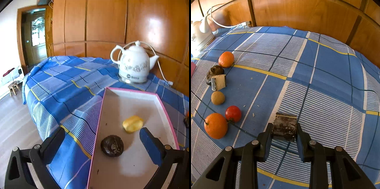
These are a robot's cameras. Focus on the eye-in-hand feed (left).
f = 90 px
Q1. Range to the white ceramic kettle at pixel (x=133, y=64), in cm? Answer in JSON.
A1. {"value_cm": 33.2}

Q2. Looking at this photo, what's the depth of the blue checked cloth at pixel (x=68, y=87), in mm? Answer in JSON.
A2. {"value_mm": 341}

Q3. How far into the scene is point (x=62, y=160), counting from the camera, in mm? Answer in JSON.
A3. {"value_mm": 134}

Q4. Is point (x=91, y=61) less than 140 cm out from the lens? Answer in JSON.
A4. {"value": true}

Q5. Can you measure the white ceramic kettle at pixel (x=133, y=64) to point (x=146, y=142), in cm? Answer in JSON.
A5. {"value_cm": 33.0}

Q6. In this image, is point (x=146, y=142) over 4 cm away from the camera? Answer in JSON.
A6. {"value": true}

